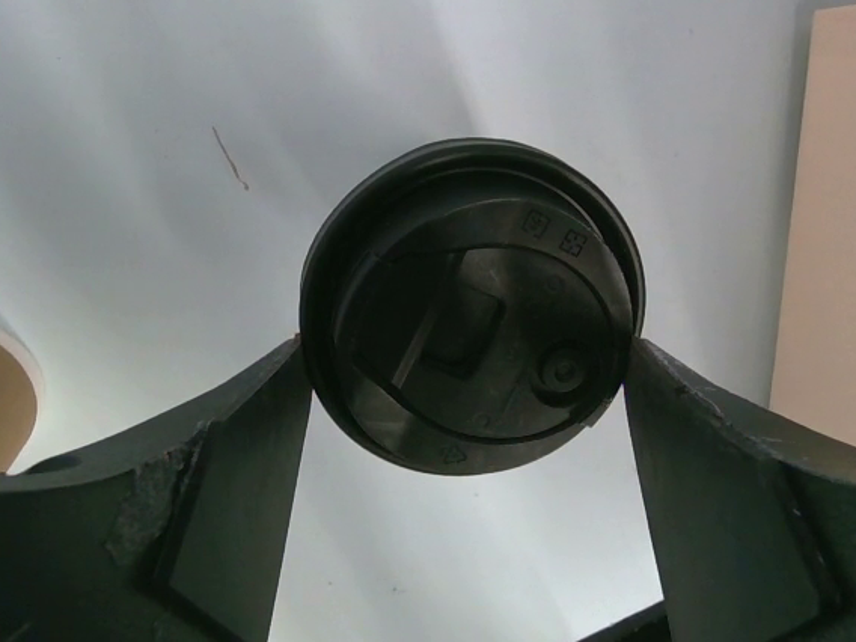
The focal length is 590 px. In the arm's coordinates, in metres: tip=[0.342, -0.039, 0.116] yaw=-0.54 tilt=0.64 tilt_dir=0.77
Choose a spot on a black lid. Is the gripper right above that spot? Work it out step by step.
Black lid: at (473, 279)
Where the gripper would land: (469, 355)
Gap right in the image ≈ -0.002 m
Gap up in the image ≈ 0.025 m
Image right, in the arm's axes = (cos(yaw), sin(yaw)) = (cos(-0.54), sin(-0.54)) = (0.858, -0.514)
Image up, in the arm's axes = (-sin(yaw), cos(yaw)) = (0.514, 0.858)
Move = gap right · image right + gap up · image up = -0.002 · (0.858, -0.514) + 0.025 · (0.514, 0.858) = (0.011, 0.022) m
Goal = tip + move = (0.342, -0.039) + (0.011, 0.022) = (0.353, -0.017) m
Distance to move = √(0.011² + 0.022²) = 0.025 m
Lined up (within 0.02 m)? 0.025 ≥ 0.02, so no
